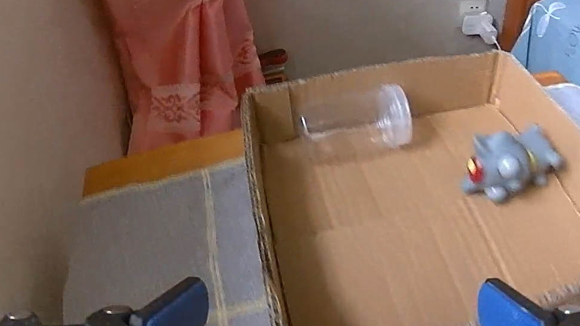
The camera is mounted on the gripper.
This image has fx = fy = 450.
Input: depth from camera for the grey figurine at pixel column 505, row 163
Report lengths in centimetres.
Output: Around 30.5 centimetres.
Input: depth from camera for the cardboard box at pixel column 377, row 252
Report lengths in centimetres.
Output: Around 30.4 centimetres.
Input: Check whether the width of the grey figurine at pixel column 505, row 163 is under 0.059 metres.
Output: Yes.
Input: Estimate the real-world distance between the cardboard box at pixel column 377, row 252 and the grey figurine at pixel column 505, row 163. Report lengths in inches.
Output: The distance is about 4.4 inches.
